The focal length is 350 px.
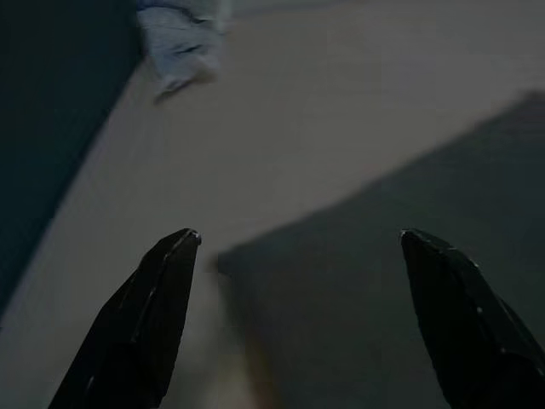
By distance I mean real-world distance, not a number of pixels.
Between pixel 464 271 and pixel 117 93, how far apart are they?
0.827m

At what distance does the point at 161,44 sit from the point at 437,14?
653 mm

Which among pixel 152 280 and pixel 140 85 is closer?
pixel 152 280

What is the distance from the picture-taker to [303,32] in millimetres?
814

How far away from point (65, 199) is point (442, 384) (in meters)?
0.662

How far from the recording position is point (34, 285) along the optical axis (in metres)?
0.504

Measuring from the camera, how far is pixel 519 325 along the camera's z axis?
0.068m

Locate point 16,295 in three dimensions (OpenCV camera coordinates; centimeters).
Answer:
(-37.6, 13.6, 50.0)

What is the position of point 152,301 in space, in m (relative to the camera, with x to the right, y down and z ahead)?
(-0.027, 0.021, 0.075)

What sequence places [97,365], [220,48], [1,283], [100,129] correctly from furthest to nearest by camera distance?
[220,48]
[100,129]
[1,283]
[97,365]

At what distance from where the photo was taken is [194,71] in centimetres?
74.2

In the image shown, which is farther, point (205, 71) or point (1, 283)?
point (205, 71)

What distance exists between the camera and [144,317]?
71 millimetres

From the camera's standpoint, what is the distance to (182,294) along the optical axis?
0.096 meters

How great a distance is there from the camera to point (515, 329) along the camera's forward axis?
6.6 cm

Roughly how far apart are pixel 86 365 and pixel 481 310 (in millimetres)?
78

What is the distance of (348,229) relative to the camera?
324mm

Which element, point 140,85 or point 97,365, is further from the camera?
point 140,85

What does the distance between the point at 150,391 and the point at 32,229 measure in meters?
0.607

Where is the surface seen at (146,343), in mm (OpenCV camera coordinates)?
(-26, 29, 70)

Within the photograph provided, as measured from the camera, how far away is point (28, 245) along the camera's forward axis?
1.808 feet

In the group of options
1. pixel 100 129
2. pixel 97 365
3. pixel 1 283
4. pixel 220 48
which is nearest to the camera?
pixel 97 365

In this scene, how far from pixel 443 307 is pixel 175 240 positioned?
71mm
